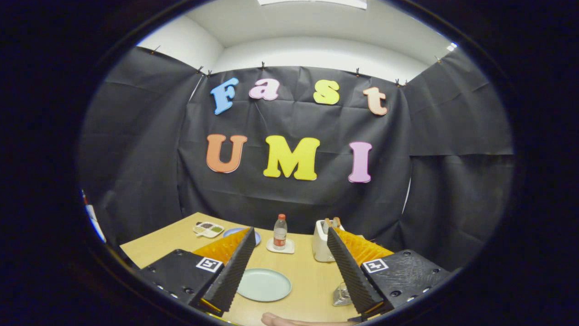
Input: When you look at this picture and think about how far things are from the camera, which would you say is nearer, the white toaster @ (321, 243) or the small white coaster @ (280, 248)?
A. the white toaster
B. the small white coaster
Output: A. the white toaster
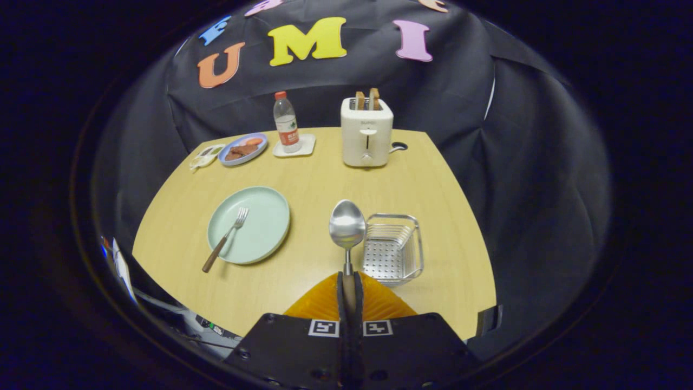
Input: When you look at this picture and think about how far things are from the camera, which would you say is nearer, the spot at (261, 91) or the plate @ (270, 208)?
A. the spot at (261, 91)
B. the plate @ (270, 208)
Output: B. the plate @ (270, 208)
